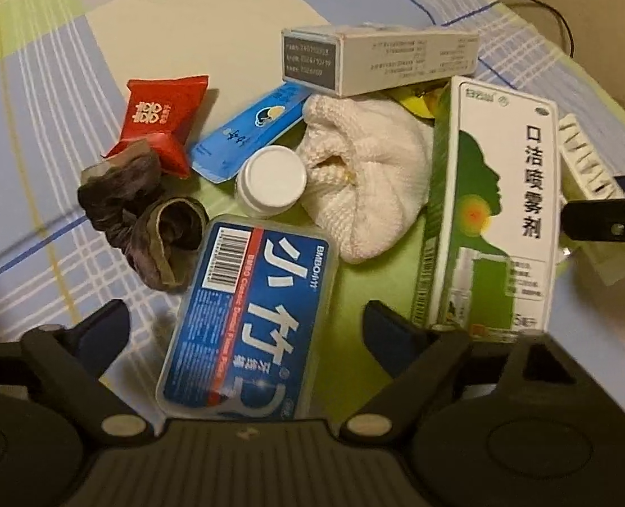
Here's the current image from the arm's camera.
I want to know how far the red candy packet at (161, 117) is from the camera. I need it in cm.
19.1 cm
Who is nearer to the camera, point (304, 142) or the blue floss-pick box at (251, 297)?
The blue floss-pick box at (251, 297)
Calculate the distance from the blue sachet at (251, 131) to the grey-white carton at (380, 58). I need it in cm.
7.9 cm
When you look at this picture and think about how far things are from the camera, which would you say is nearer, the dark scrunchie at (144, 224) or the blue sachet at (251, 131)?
The dark scrunchie
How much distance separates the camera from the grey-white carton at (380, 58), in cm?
17.0 cm
